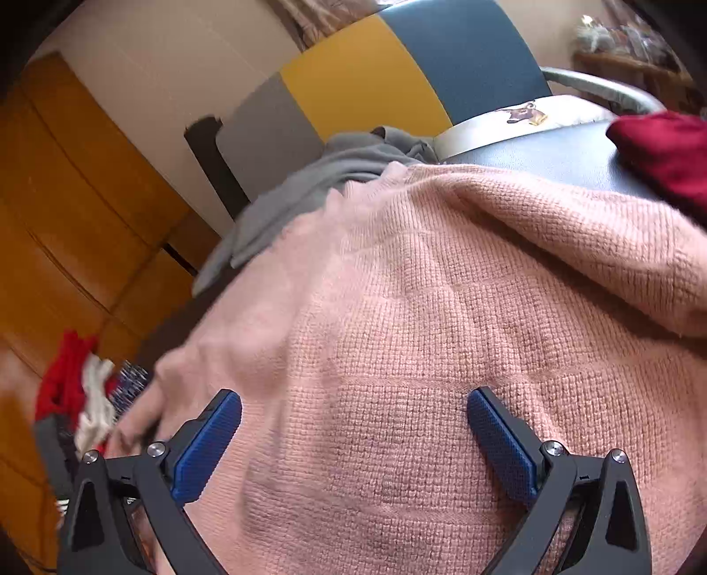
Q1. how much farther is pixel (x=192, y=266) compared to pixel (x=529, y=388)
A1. 104.5 centimeters

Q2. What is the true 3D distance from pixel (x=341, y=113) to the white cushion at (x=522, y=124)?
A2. 51.3 centimeters

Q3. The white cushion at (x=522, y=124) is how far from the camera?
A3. 39.4 centimeters

